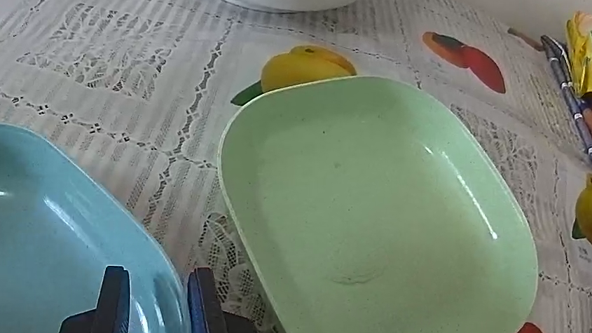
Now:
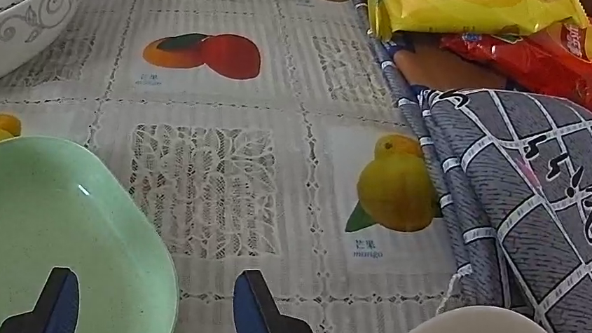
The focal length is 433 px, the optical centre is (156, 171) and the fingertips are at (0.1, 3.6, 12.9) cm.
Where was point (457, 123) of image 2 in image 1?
out of view
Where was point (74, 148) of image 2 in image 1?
[437, 107]
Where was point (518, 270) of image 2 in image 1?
out of view
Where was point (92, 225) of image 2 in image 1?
[441, 182]
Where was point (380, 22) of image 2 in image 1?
[584, 80]
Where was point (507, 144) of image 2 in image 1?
out of view
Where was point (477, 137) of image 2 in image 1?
out of view
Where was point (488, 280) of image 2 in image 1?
out of view
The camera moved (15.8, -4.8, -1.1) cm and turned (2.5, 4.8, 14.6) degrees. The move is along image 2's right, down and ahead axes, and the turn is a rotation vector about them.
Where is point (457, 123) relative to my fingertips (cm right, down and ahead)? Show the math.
Match in image 1: out of view, so can't triangulate
Depth ≈ 19.1 cm
Right of the camera ≈ 16.2 cm
Down from the camera ≈ -2.6 cm
From the fingertips = (right, down, depth) − fingertips = (16.2, -2.6, 19.1) − (0.1, 3.6, 12.9) = (16.1, -6.2, 6.2) cm
Would closing now pinch that exact spot? no
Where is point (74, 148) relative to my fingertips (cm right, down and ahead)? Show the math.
Match in image 1: (437, 107)
Lens distortion: too large to triangulate
Depth ≈ 21.1 cm
Right of the camera = (x − centre x) × depth / focal length = (74 − 156) × 21.1 / 433 = -4.0 cm
Down from the camera = (y − centre y) × depth / focal length = (148 − 171) × 21.1 / 433 = -1.1 cm
From the fingertips = (right, down, depth) − fingertips = (-4.0, -1.1, 21.1) − (0.1, 3.6, 12.9) = (-4.1, -4.7, 8.2) cm
Would closing now pinch that exact spot? no
